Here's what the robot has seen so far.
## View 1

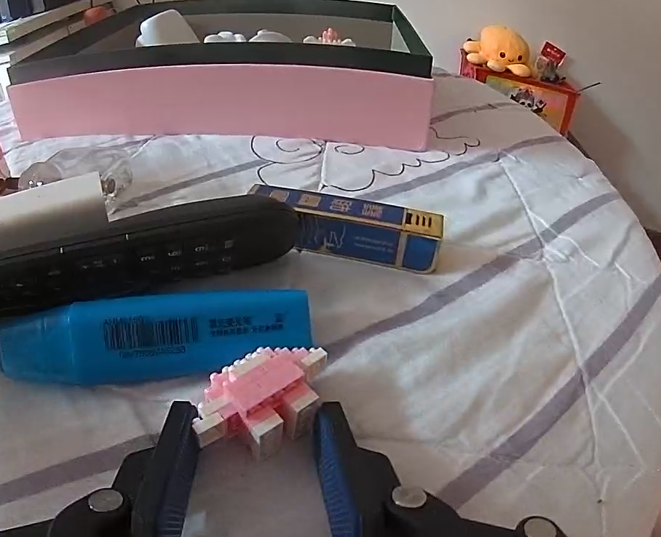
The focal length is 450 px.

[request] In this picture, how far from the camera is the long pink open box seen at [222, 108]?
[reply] 10.0 inches
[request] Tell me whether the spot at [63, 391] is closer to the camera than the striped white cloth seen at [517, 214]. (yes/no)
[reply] yes
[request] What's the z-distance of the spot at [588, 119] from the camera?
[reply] 51.6 inches
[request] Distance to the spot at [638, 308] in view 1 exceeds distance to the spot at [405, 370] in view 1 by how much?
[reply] 1.3 inches
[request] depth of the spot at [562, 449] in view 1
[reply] 4.6 inches
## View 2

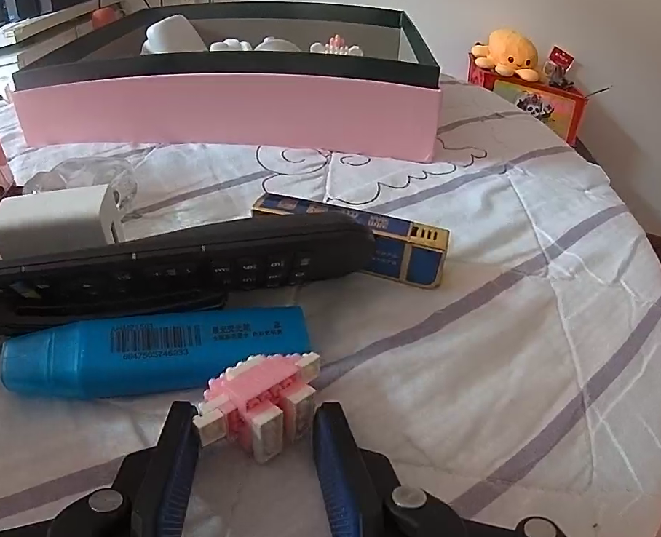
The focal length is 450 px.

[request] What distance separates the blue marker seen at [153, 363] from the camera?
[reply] 4.9 inches
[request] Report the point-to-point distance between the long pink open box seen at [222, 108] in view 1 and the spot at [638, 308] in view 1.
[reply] 9.7 inches
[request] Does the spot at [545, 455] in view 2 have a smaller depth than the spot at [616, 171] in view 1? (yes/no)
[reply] yes
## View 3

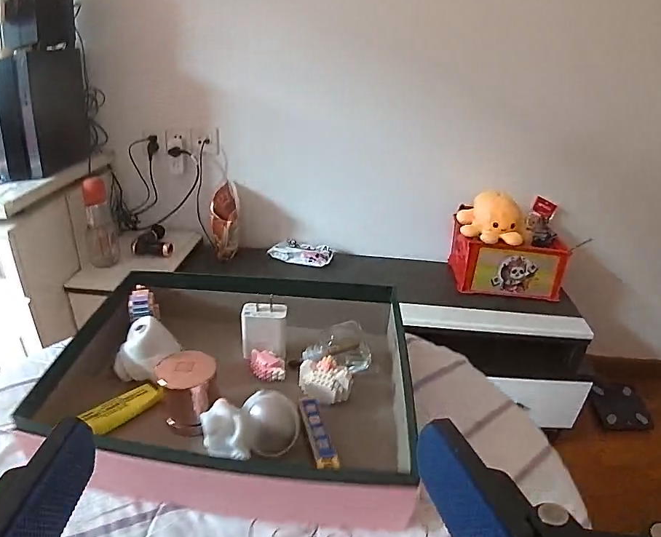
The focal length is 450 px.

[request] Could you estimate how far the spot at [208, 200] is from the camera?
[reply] 54.6 inches
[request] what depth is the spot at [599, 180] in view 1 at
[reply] 10.5 inches
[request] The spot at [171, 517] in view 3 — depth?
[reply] 10.0 inches
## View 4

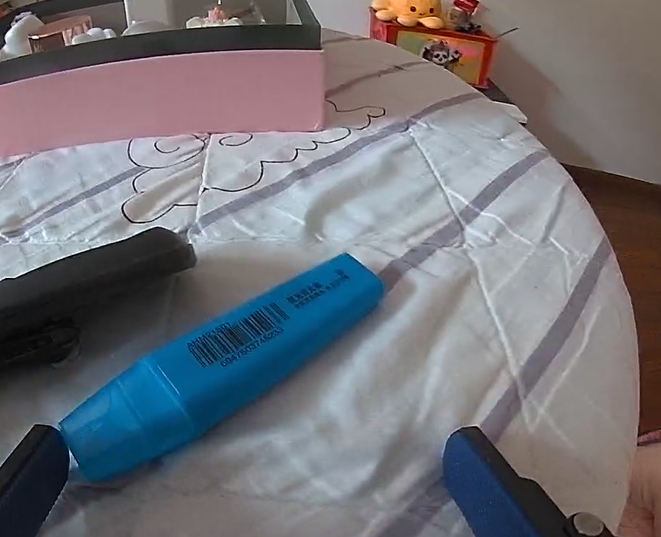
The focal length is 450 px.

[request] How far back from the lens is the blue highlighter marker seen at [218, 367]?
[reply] 4.2 inches
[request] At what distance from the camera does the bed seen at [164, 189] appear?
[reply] 7.3 inches
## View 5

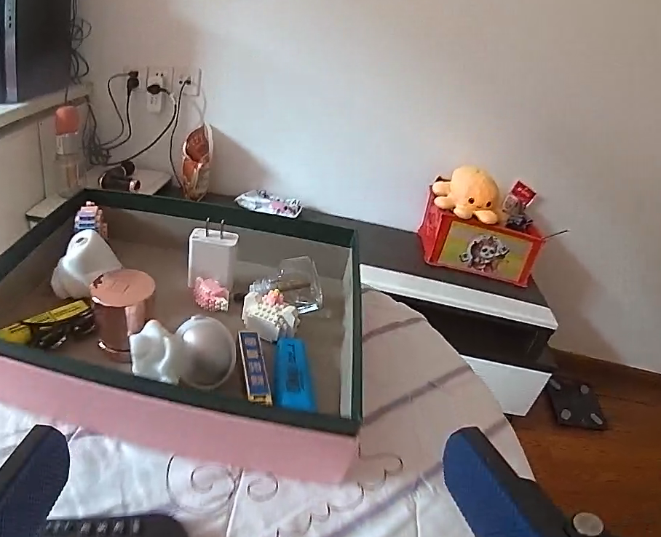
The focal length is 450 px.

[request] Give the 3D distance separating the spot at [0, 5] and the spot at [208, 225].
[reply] 40.0 inches
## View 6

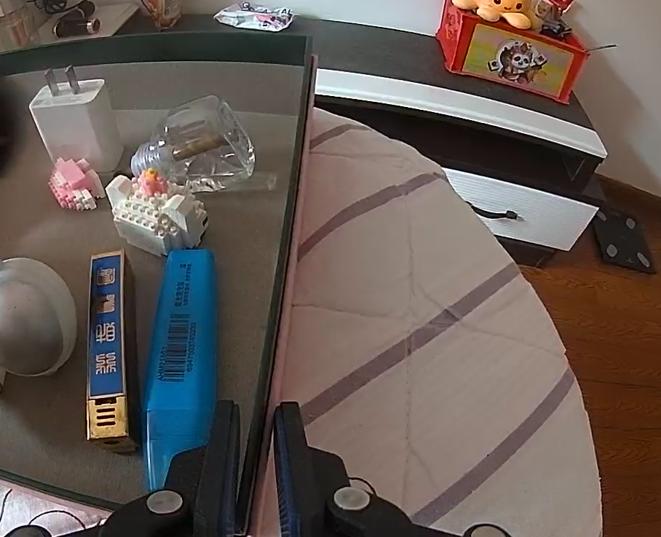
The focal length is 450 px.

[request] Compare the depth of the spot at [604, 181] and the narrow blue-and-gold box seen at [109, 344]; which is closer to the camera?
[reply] the narrow blue-and-gold box seen at [109, 344]
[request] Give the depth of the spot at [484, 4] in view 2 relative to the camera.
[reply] 44.4 inches
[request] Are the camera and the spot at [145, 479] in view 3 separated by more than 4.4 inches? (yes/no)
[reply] yes
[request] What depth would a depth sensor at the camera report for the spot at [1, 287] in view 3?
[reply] 36.7 inches
